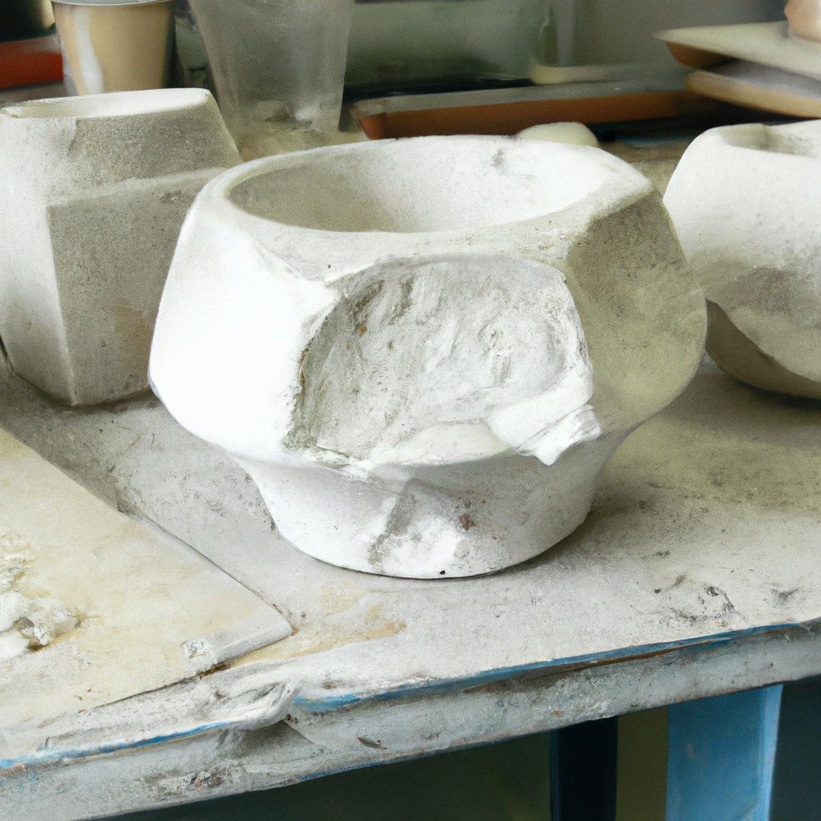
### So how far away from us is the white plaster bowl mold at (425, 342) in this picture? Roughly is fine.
0.59 m

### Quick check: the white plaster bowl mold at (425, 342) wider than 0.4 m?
no

